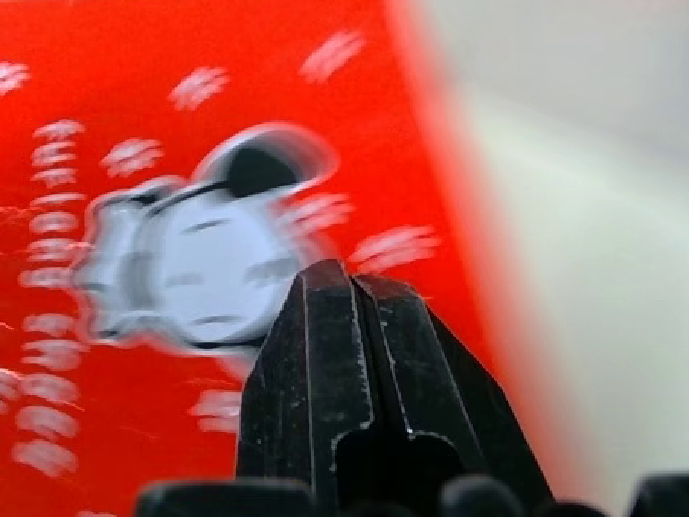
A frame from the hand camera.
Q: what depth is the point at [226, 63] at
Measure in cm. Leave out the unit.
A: 14.7
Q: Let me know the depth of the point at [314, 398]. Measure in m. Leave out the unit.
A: 0.064
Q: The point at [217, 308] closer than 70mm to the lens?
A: No.
